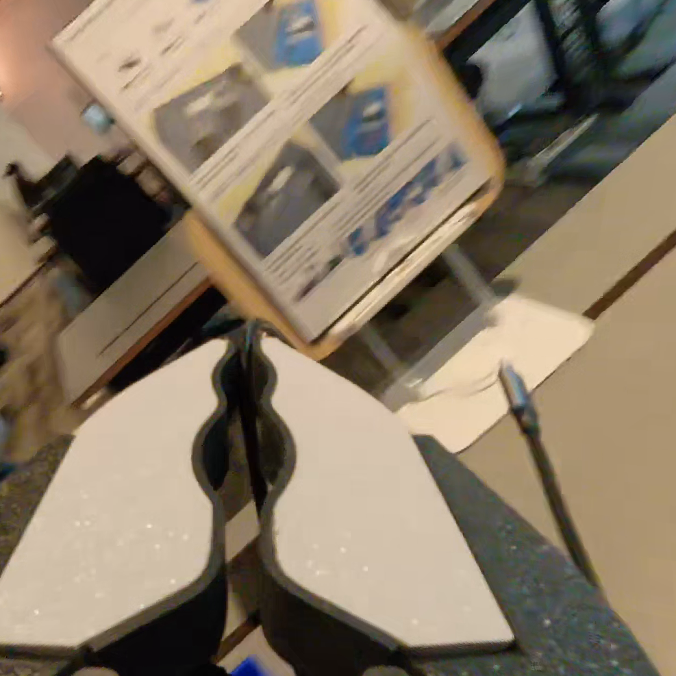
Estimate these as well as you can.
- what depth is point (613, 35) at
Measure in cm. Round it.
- 298 cm
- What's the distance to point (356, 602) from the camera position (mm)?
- 67 mm
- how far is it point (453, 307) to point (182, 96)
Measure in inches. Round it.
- 64 in
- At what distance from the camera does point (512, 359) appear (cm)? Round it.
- 72 cm
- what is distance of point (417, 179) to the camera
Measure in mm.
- 677 mm
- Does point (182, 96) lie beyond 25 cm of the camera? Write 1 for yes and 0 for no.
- 1
